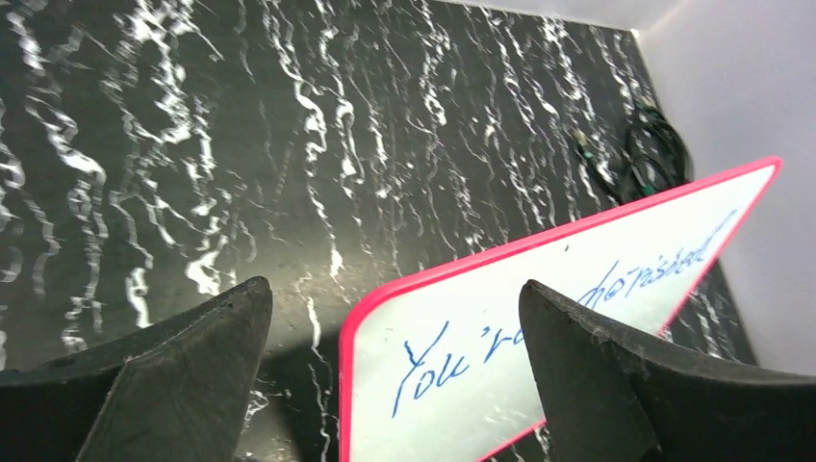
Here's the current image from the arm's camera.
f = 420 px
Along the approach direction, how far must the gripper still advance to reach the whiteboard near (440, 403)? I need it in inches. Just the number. 0.5
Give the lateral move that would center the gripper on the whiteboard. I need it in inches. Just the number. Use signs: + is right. 1.2
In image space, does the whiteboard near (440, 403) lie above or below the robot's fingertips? below
